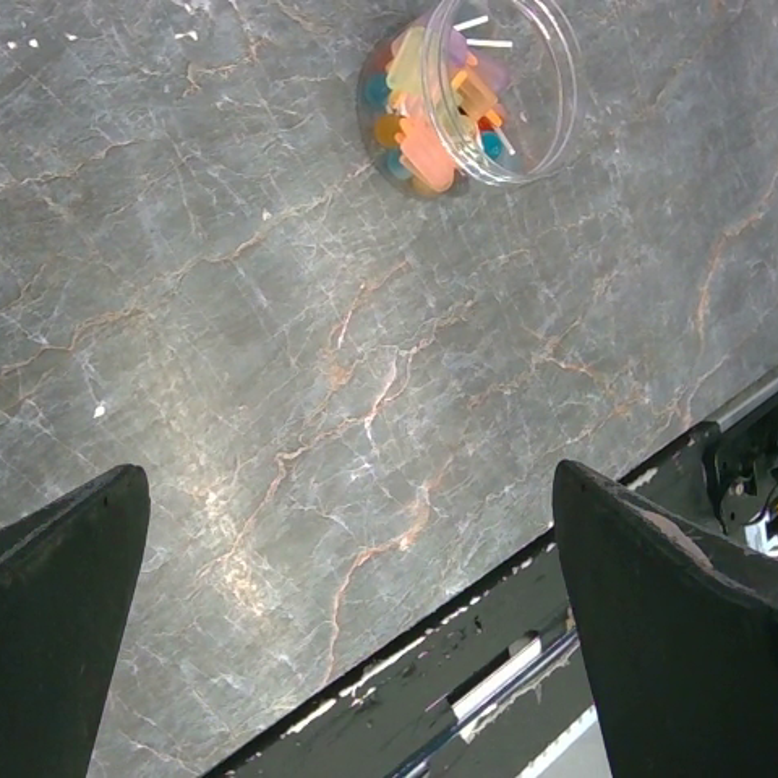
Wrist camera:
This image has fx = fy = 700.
The distance separating the jar at x=467, y=80 from the fingertips is 10.2 in.
